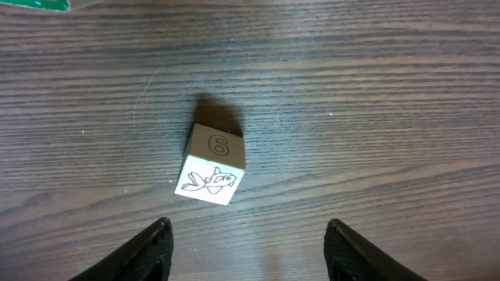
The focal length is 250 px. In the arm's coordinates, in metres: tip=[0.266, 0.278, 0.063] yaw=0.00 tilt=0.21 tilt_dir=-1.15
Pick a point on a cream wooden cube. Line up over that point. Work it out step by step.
Cream wooden cube: at (212, 168)
Going straight down, the gripper lands at: (239, 148)
Gap right in the picture ≈ -0.015 m
Gap up in the picture ≈ -0.004 m
Picture right, in the arm's axes = (cos(yaw), sin(yaw)) = (cos(0.00), sin(0.00)) = (1.000, 0.000)
Picture up, in the arm's axes = (-sin(yaw), cos(yaw)) = (0.000, 1.000)
Move = gap right × picture right + gap up × picture up = -0.015 × (1.000, 0.000) + (-0.004) × (0.000, 1.000) = (-0.015, -0.004) m
Target = tip + move = (0.266, 0.278) + (-0.015, -0.004) = (0.251, 0.274) m
Length of the move = √((-0.015)² + (-0.004)²) = 0.016 m
Lined up to begin with (within 0.02 m)? 0.016 < 0.02, so yes
